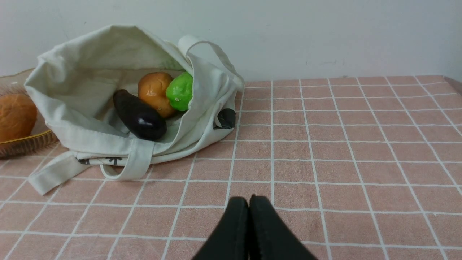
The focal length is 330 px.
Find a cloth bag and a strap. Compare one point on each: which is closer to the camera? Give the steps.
Cloth bag: at (98, 64), depth ~ 44.8 cm
Strap: at (142, 147), depth ~ 36.3 cm
Compare the depths: 36.3 < 44.8
Closer: strap
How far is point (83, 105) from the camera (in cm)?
42.7
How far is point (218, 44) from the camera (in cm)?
56.1
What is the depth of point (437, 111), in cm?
47.3
